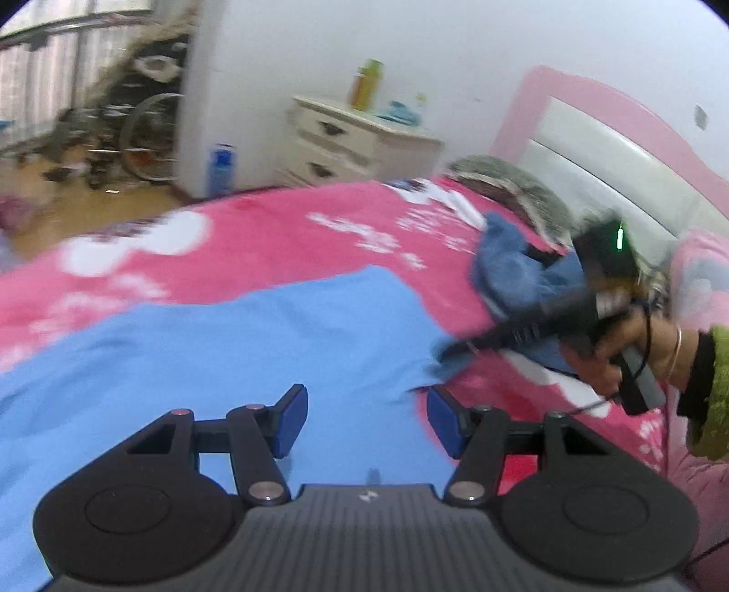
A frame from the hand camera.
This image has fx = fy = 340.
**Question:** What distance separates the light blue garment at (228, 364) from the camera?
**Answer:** 9.5 in

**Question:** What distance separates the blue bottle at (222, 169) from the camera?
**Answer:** 46.4 in

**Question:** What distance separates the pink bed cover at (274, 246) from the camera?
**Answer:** 15.3 in

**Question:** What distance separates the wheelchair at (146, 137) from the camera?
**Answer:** 49.3 in

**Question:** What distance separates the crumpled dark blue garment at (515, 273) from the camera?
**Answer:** 16.9 in

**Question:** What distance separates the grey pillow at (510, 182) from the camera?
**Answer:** 32.5 in

